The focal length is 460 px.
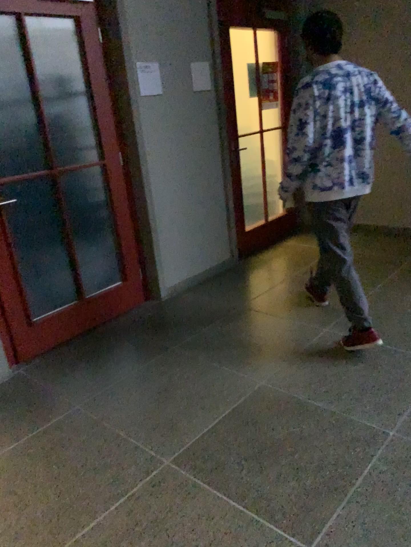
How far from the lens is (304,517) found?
160 centimetres

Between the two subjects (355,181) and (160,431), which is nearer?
(160,431)

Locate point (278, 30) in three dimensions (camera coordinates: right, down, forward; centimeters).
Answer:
(71, -229, 439)

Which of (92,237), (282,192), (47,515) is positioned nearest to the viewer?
(47,515)

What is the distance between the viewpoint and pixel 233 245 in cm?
420

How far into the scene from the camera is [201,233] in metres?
3.88

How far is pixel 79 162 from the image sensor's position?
2992 mm

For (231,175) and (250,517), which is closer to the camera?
(250,517)

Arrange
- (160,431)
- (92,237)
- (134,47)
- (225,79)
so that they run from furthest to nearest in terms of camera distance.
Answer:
(225,79)
(92,237)
(134,47)
(160,431)

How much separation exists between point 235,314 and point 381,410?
4.32 feet

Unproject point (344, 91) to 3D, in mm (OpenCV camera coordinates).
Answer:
(722, -906, 2357)

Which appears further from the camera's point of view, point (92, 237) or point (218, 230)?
point (218, 230)

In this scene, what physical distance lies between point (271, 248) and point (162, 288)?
1.40 m

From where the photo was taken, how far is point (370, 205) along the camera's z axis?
187 inches

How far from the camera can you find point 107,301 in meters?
3.29

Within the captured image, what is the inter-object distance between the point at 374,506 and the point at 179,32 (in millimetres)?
3219

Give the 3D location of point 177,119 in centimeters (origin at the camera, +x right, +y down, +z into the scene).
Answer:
(-21, -113, 349)

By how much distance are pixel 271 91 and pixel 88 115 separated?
6.86ft

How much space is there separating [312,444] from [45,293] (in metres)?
1.86

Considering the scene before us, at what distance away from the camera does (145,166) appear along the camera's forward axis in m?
3.31

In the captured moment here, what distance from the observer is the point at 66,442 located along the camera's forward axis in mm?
2104

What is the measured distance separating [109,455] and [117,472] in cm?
12

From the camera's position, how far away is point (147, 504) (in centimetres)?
173
